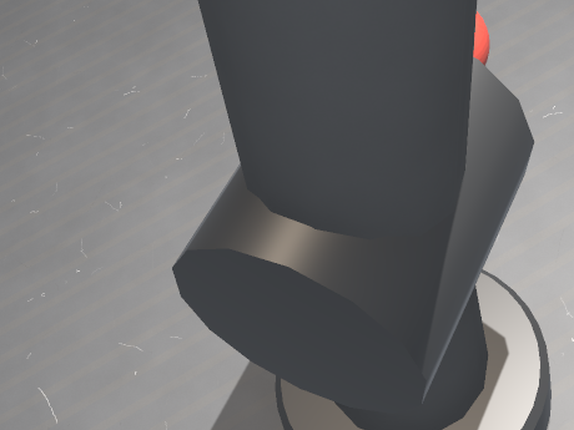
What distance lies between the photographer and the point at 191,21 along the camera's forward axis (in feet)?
2.367

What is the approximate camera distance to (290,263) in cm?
29.3

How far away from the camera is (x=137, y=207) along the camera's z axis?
0.612 meters

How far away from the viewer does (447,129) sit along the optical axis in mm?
276

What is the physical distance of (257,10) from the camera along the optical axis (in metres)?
0.225

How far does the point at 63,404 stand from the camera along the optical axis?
1.744ft

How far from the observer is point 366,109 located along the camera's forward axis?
0.248 m

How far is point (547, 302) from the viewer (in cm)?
49.2
